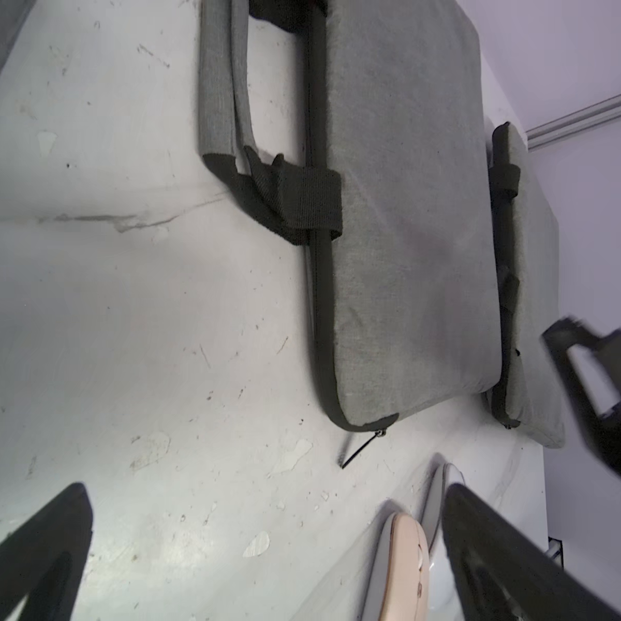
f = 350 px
remaining fingertip advance to the white mouse at (440, 586)? No need to be exact. Answer in a sentence. Answer: Along the tool axis, the white mouse at (440, 586) sits beyond the tool tip by 0.10 metres.
Quick one: is the pink mouse at (401, 570) leftward of the tool tip? Return a boolean. Answer: False
Which way, and how far, should the hand shift sideways to be centered on the white mouse at (440, 586)? No need to be exact. Answer in a sentence. Answer: Centering the tool tip on the white mouse at (440, 586) calls for a sideways translation of 0.14 metres right.
How much further along its pointing direction must the tool tip go to reach the level of the pink mouse at (401, 570)? No need to be exact. Answer in a sentence. Answer: For the fingertips to be even with the pink mouse at (401, 570), the arm must advance 0.08 metres.
